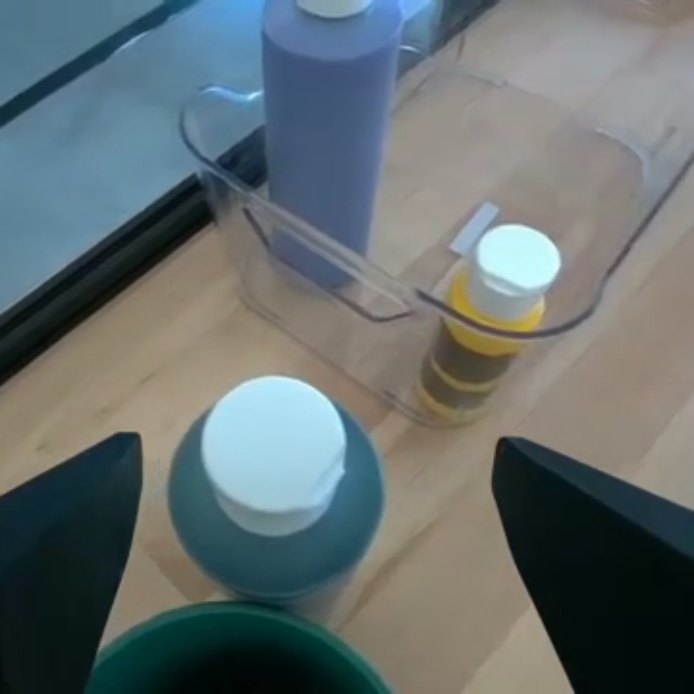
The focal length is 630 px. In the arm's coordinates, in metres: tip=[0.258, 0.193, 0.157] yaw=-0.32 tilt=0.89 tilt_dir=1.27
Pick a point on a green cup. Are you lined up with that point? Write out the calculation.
Green cup: at (216, 646)
Spot straight below the gripper: (314, 475)
Gap right in the picture: about -0.023 m
Gap up in the picture: about -0.023 m
Picture right, in the arm's axes = (cos(yaw), sin(yaw)) = (cos(-0.32), sin(-0.32)) = (0.949, -0.315)
Picture up, in the arm's axes = (-sin(yaw), cos(yaw)) = (0.315, 0.949)
Move = gap right * picture right + gap up * picture up = -0.023 * (0.949, -0.315) + (-0.023) * (0.315, 0.949) = (-0.029, -0.015) m
Target = tip + move = (0.258, 0.193) + (-0.029, -0.015) = (0.229, 0.178) m
Distance to move = sqrt((-0.029)^2 + (-0.015)^2) = 0.033 m
Lined up (within 0.02 m)? 0.033 >= 0.02, so no
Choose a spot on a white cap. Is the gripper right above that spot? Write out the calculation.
White cap: at (272, 430)
Spot straight below the gripper: (314, 475)
Gap right in the picture: about -0.008 m
Gap up in the picture: about 0.008 m
Picture right, in the arm's axes = (cos(yaw), sin(yaw)) = (cos(-0.32), sin(-0.32)) = (0.949, -0.315)
Picture up, in the arm's axes = (-sin(yaw), cos(yaw)) = (0.315, 0.949)
Move = gap right * picture right + gap up * picture up = -0.008 * (0.949, -0.315) + 0.008 * (0.315, 0.949) = (-0.005, 0.010) m
Target = tip + move = (0.258, 0.193) + (-0.005, 0.010) = (0.253, 0.203) m
Distance to move = sqrt((-0.005)^2 + 0.010^2) = 0.011 m
Lined up (within 0.02 m)? 0.011 < 0.02, so yes
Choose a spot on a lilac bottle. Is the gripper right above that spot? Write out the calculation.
Lilac bottle: at (332, 39)
Spot straight below the gripper: (314, 475)
Gap right in the picture: about 0.014 m
Gap up in the picture: about 0.156 m
Picture right, in the arm's axes = (cos(yaw), sin(yaw)) = (cos(-0.32), sin(-0.32)) = (0.949, -0.315)
Picture up, in the arm's axes = (-sin(yaw), cos(yaw)) = (0.315, 0.949)
Move = gap right * picture right + gap up * picture up = 0.014 * (0.949, -0.315) + 0.156 * (0.315, 0.949) = (0.062, 0.144) m
Target = tip + move = (0.258, 0.193) + (0.062, 0.144) = (0.320, 0.337) m
Distance to move = sqrt(0.062^2 + 0.144^2) = 0.157 m
Lined up (within 0.02 m)? 0.157 >= 0.02, so no
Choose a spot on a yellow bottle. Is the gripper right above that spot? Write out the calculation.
Yellow bottle: at (507, 272)
Spot straight below the gripper: (314, 475)
Gap right in the picture: about 0.070 m
Gap up in the picture: about 0.088 m
Picture right, in the arm's axes = (cos(yaw), sin(yaw)) = (cos(-0.32), sin(-0.32)) = (0.949, -0.315)
Picture up, in the arm's axes = (-sin(yaw), cos(yaw)) = (0.315, 0.949)
Move = gap right * picture right + gap up * picture up = 0.070 * (0.949, -0.315) + 0.088 * (0.315, 0.949) = (0.094, 0.061) m
Target = tip + move = (0.258, 0.193) + (0.094, 0.061) = (0.352, 0.254) m
Distance to move = sqrt(0.094^2 + 0.061^2) = 0.112 m
Lined up (within 0.02 m)? 0.112 >= 0.02, so no
